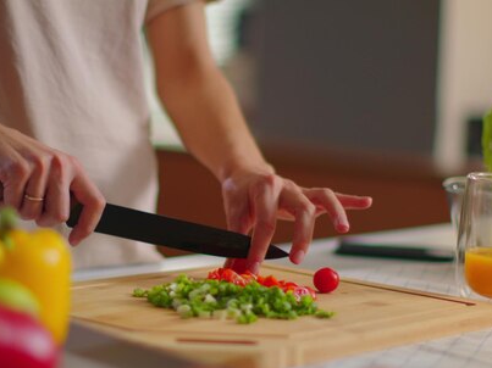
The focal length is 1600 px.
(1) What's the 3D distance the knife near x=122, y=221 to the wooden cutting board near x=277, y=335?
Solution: about 25.5 centimetres
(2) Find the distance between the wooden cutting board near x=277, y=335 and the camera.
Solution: about 125.6 centimetres
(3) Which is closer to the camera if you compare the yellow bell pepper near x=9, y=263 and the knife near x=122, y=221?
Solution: the yellow bell pepper
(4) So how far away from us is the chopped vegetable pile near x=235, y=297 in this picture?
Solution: about 137.6 centimetres
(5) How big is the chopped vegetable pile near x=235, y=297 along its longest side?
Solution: about 16.9 centimetres
